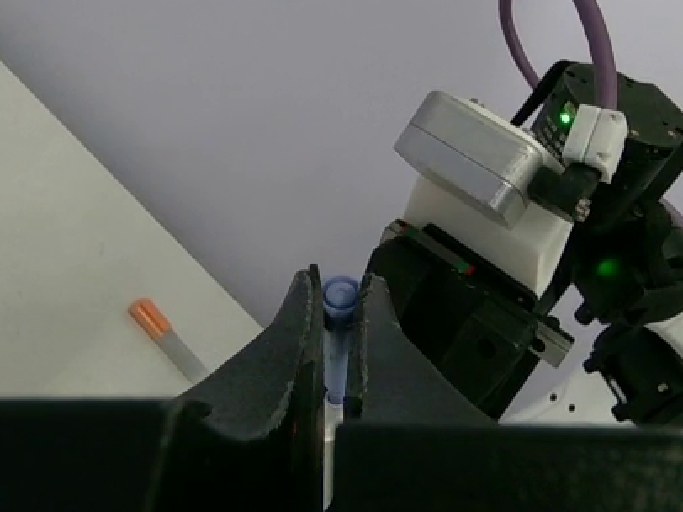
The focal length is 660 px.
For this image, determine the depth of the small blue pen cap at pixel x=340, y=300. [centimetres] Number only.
12.4
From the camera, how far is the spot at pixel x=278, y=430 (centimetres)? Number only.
6.5
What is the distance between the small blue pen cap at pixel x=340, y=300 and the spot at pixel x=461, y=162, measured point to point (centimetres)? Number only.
8.8
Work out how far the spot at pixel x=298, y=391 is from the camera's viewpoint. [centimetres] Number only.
8.4
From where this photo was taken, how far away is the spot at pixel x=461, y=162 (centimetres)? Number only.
19.6
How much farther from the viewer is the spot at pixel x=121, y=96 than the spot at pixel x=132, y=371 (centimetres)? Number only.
18.8
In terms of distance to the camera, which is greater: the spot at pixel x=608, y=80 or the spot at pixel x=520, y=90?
spot at pixel x=520, y=90
